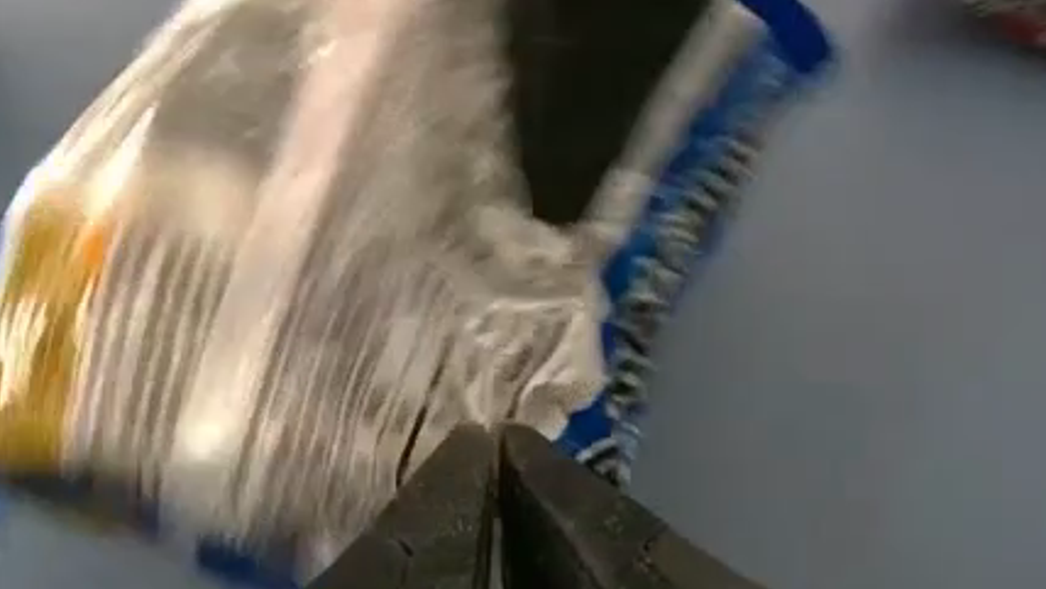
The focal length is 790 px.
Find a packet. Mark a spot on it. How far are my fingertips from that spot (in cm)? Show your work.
Where the fingertips would meet: at (496, 459), depth ≈ 11.0 cm
Packet: at (277, 292), depth ≈ 10.3 cm
Forward = object depth - fingertip depth = 10.3 - 11.0 = -0.7 cm
Right of the fingertips ≈ -2.9 cm
Down from the fingertips ≈ -2.3 cm
Straight-line distance = sqrt(forward^2 + right^2 + down^2) = sqrt((-0.7)^2 + (-2.9)^2 + (-2.3)^2) = 3.8 cm
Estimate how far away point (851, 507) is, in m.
0.134
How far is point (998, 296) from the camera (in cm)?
16.0
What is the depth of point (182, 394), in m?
0.101
